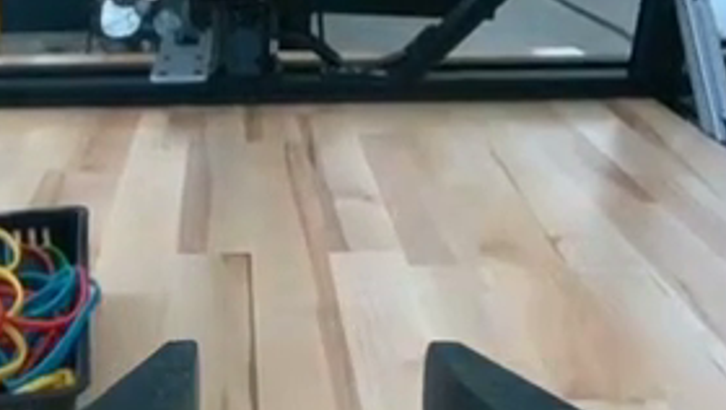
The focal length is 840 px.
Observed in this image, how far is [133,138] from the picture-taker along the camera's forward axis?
46.1 cm

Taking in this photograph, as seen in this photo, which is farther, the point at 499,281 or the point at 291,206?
the point at 291,206

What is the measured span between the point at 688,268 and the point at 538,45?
28.4 centimetres

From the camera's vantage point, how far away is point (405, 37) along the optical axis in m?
0.636

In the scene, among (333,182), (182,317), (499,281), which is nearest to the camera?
(182,317)

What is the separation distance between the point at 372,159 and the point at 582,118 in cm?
14.1

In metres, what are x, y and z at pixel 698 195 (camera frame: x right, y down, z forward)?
(0.163, -0.004, 0.443)

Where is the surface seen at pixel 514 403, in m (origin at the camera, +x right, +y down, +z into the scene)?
(0.015, 0.020, 0.088)

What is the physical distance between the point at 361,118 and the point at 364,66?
7.6 cm

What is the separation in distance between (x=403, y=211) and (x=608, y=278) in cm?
9.6

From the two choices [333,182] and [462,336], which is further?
[333,182]

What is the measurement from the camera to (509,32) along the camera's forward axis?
2.146 ft

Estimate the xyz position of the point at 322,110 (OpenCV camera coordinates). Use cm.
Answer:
(-2.6, -5.7, 50.9)

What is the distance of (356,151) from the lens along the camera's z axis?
0.465 m

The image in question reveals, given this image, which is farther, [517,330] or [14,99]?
[14,99]

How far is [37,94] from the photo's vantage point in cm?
52.1

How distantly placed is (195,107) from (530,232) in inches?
8.51

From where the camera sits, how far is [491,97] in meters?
0.546

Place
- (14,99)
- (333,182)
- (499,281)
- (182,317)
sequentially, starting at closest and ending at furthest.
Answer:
1. (182,317)
2. (499,281)
3. (333,182)
4. (14,99)

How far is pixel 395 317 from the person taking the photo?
0.339 metres

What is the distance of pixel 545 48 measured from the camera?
62.4 cm

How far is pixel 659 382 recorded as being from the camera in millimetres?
318

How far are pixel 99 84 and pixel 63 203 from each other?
15.2cm
